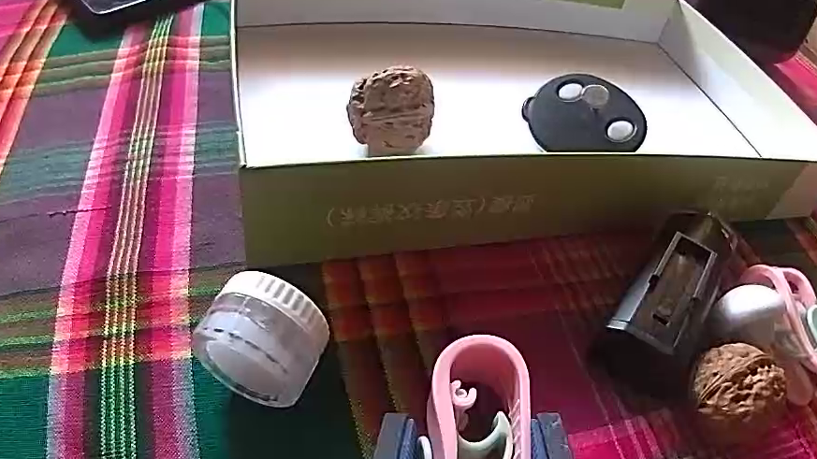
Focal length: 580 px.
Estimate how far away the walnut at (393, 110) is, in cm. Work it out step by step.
Real span: about 2.8 cm
Opposite edges: (346, 110), (434, 110)
Apparent span = 434 - 346 = 88 px
Distance from the camera = focal length * real span / apparent span = 580 * 2.8 / 88 = 18.5 cm
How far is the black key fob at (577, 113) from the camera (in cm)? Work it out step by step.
Real span: about 4.6 cm
Opposite edges: (521, 113), (643, 113)
Apparent span = 643 - 521 = 122 px
Distance from the camera = focal length * real span / apparent span = 580 * 4.6 / 122 = 21.9 cm
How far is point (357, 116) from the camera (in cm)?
17.2
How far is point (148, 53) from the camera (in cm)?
20.3
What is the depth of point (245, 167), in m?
0.12
